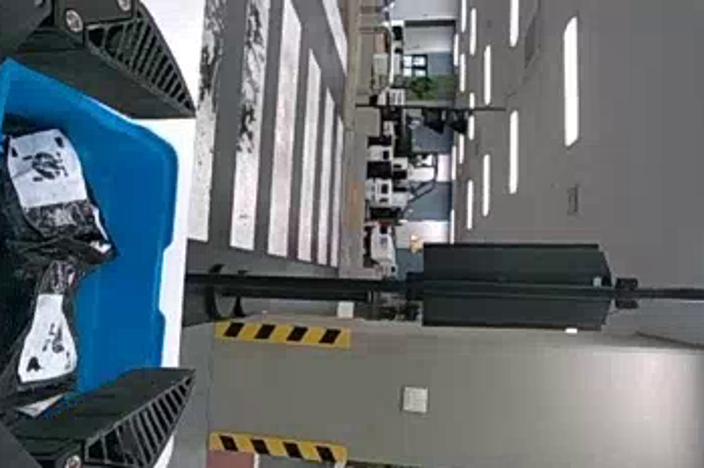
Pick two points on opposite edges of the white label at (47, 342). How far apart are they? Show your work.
Actual size ≈ 7.0 cm
Opposite edges: (47, 295), (47, 380)
Size in pixels = 380 - 295 = 85 px
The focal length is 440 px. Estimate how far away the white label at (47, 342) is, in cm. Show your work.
Distance = focal length × actual size / size in pixels = 440 × 7.0 / 85 = 36.2 cm
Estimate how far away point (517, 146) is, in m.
6.35
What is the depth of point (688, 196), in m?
2.57
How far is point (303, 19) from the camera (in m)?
4.13
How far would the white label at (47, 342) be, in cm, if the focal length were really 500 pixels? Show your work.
Distance = focal length × actual size / size in pixels = 500 × 7.0 / 85 = 41.2 cm
